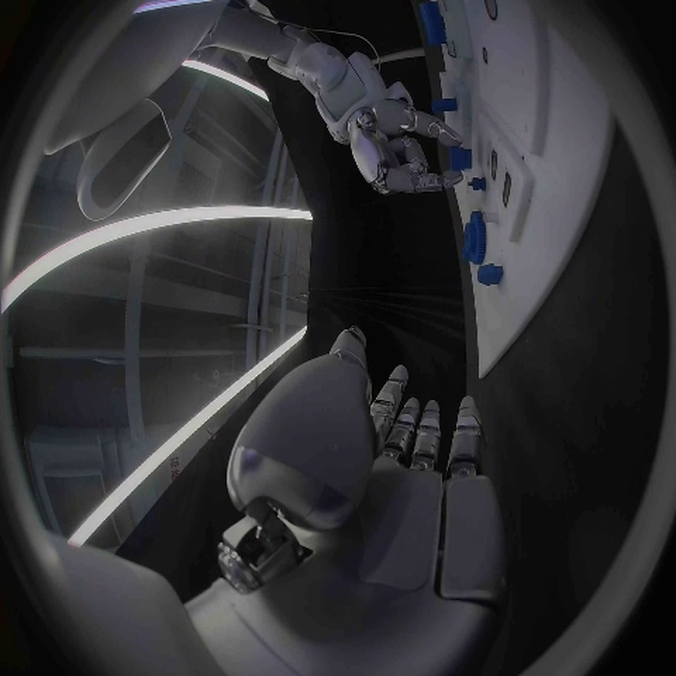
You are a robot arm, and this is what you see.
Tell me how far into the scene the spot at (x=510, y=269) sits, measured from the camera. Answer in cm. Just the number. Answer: 12.6
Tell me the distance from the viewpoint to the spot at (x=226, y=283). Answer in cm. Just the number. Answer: 200.7
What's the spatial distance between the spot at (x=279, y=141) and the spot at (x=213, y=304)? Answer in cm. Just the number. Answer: 217.5
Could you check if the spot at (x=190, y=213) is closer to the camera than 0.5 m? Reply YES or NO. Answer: NO
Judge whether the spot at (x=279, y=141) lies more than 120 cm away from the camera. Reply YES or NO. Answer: YES
